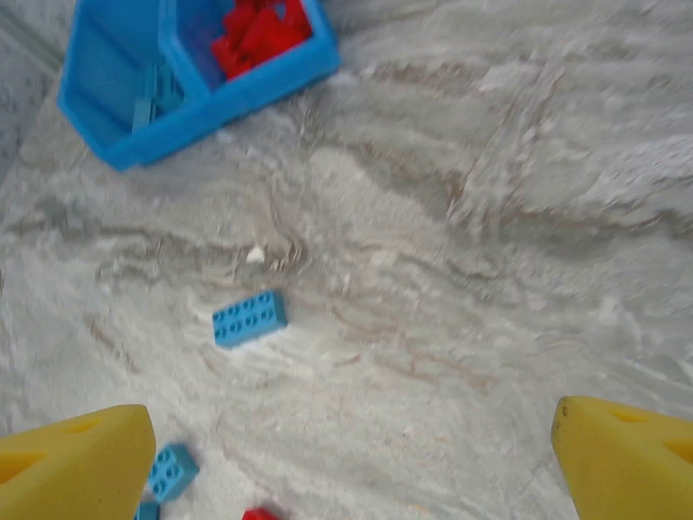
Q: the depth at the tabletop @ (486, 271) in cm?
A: 32.8 cm
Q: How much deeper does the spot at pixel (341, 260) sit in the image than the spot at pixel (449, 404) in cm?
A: 8.0 cm
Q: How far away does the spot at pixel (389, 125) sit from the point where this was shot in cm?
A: 42.1 cm
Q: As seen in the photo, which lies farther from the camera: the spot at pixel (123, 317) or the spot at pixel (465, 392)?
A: The spot at pixel (123, 317)
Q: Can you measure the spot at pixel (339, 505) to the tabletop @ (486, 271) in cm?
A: 20.4 cm
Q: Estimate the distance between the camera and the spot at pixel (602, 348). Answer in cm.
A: 27.9 cm
